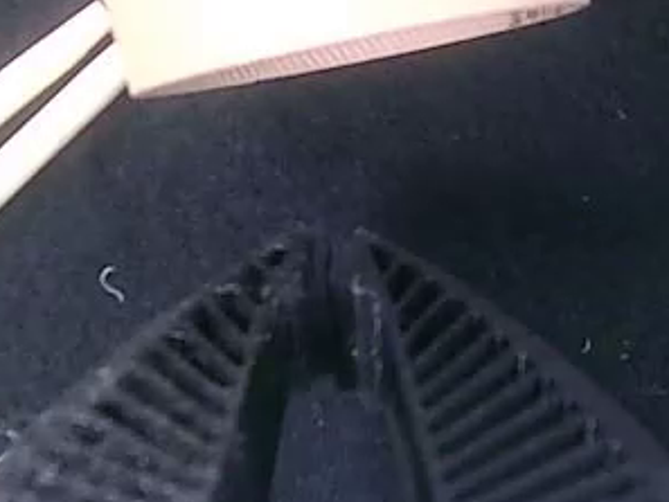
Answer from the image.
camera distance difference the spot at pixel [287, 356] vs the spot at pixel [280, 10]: 2.1 cm
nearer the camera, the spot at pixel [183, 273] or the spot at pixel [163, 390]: the spot at pixel [163, 390]
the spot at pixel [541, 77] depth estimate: 14.8 cm
